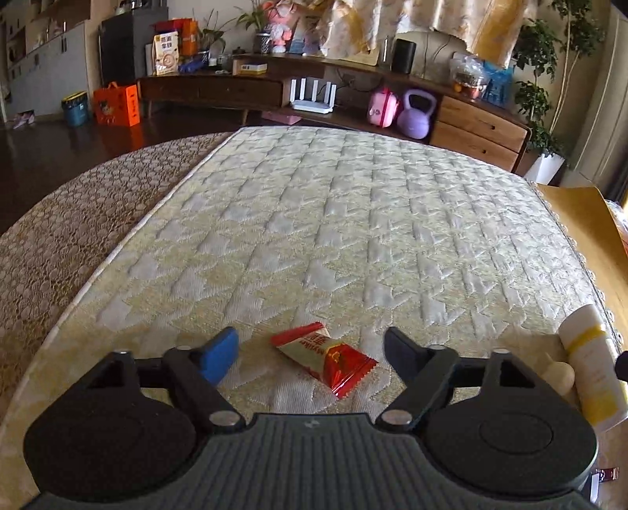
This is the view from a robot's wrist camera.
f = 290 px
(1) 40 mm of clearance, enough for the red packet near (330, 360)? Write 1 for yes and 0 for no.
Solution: 1
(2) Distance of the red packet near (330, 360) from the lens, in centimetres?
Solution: 14.1
